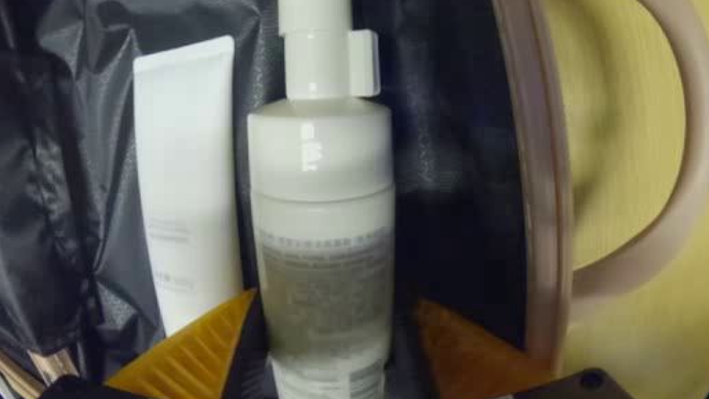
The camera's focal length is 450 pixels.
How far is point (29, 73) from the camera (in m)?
0.230
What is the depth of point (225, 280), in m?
0.185
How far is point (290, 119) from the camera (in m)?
0.101
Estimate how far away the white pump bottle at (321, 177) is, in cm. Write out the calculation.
True span ≈ 3.4 cm
Edges: (252, 182), (392, 173)
Span in pixels = √((392 − 252)² + (182 − 173)²) = 140 px
Depth = focal length × true span / span in pixels = 450 × 3.4 / 140 = 10.9 cm
